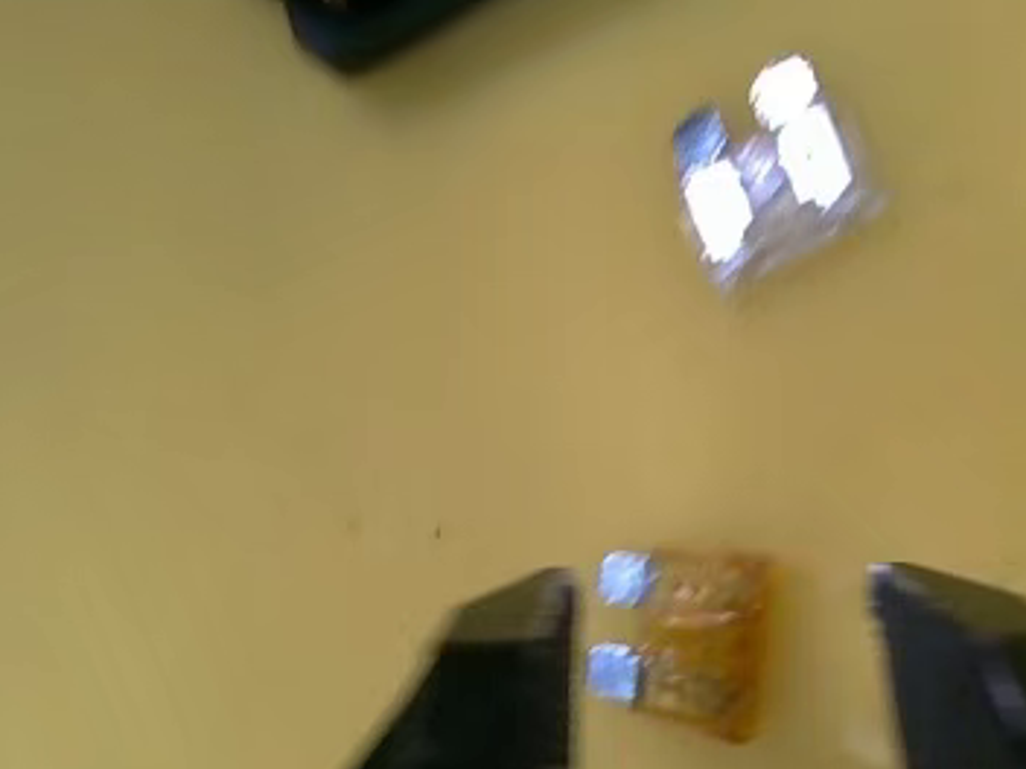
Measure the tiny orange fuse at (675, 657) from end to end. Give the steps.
Real span ≈ 1.6 cm
Edges: (668, 716), (689, 552)
Span in the image = sqrt((689 - 668)^2 + (716 - 552)^2) = 165 px
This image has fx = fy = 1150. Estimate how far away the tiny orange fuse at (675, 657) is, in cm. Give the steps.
Depth = focal length * real span / span in the image = 1150 * 1.6 / 165 = 11.2 cm
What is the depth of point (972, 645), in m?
0.078
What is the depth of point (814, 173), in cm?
11.3
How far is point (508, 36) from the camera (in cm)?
13.1
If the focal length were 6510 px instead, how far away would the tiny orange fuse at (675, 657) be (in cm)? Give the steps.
Depth = focal length * real span / span in the image = 6510 * 1.6 / 165 = 63.1 cm
